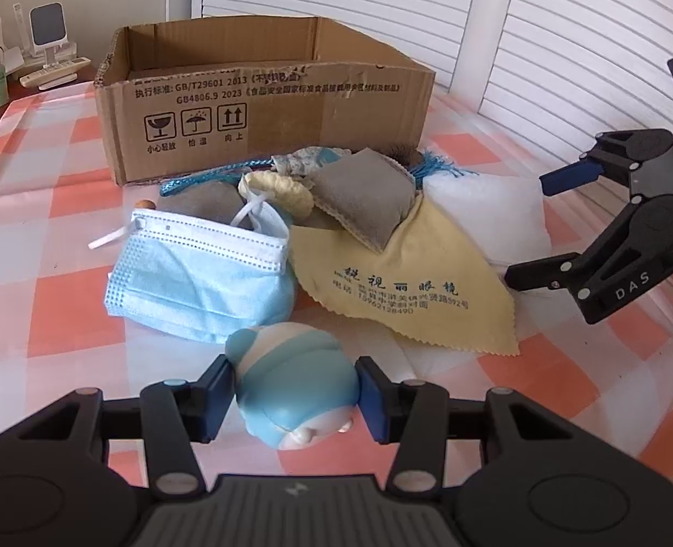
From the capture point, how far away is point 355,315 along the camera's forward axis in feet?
0.639

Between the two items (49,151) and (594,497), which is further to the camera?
(49,151)

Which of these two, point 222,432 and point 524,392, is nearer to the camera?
point 222,432

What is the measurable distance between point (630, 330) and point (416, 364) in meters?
0.168

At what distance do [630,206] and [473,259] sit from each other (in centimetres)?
10.5

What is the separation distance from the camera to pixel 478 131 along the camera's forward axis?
401 mm

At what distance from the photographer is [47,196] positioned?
22.9 centimetres

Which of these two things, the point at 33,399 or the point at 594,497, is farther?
the point at 33,399

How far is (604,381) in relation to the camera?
0.619 feet

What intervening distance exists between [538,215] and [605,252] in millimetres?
98

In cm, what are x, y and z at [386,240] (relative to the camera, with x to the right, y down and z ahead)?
(2.9, -1.9, 23.6)

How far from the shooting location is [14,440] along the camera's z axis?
54 millimetres

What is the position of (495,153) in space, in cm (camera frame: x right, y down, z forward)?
(16.0, -11.7, 36.6)

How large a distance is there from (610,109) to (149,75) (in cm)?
53.4

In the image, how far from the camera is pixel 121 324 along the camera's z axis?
0.176 metres

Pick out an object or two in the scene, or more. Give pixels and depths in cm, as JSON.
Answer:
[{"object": "open cardboard box", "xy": [263, 93], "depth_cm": 24.2}, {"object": "blue face mask", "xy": [198, 272], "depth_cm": 17.2}, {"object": "light blue soft doll", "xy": [298, 382], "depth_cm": 11.7}, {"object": "grey pouch", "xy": [363, 196], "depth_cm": 24.4}]

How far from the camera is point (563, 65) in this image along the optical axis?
1.257ft

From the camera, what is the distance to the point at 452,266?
233 mm
